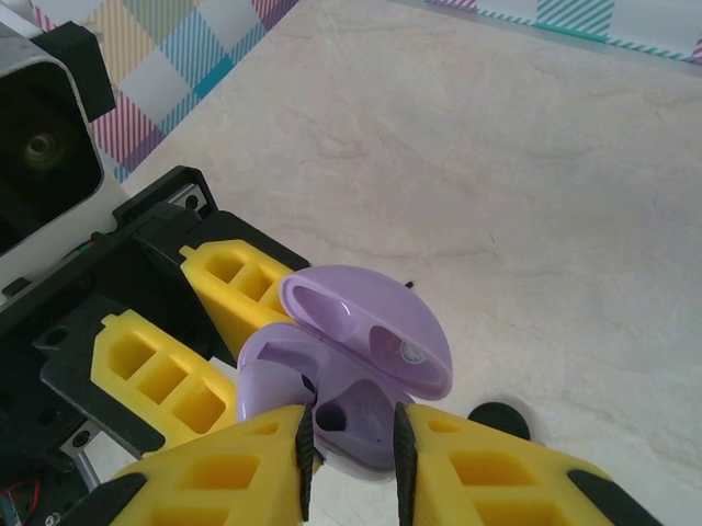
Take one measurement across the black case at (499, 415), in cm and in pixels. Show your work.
Real span ≈ 4.0 cm
Edge pixels: (476, 407), (527, 425)
Span in pixels = √((527 − 476)² + (425 − 407)²) = 54 px
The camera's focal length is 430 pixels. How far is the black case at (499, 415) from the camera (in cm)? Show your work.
Depth = focal length × real span ÷ span in pixels = 430 × 4.0 ÷ 54 = 31.9 cm
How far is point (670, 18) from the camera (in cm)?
43.5
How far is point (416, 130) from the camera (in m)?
0.513
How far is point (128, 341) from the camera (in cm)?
11.0
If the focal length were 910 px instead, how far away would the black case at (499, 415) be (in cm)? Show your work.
Depth = focal length × real span ÷ span in pixels = 910 × 4.0 ÷ 54 = 67.4 cm
